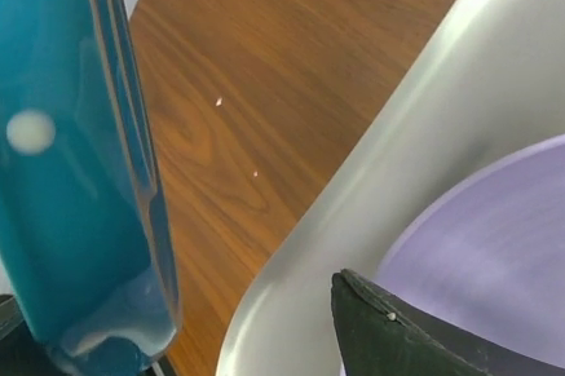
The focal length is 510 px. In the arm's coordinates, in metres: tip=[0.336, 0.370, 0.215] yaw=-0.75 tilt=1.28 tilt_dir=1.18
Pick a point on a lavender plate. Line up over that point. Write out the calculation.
Lavender plate: pixel (507, 259)
Going straight down, the gripper lands at: (482, 304)
Gap right in the picture ~ 0.048 m
Gap up in the picture ~ 0.010 m
Picture right, in the arm's axes = (cos(yaw), sin(yaw)) = (cos(-0.75), sin(-0.75)) = (0.732, -0.682)
Picture up, in the arm's axes = (-sin(yaw), cos(yaw)) = (0.682, 0.732)
Move = gap right * picture right + gap up * picture up = 0.048 * (0.732, -0.682) + 0.010 * (0.682, 0.732) = (0.042, -0.025) m
Target = tip + move = (0.336, 0.370) + (0.042, -0.025) = (0.378, 0.345) m
Length of the move = sqrt(0.042**2 + (-0.025)**2) = 0.049 m
Already lined up (within 0.02 m)? 0.049 >= 0.02, so no
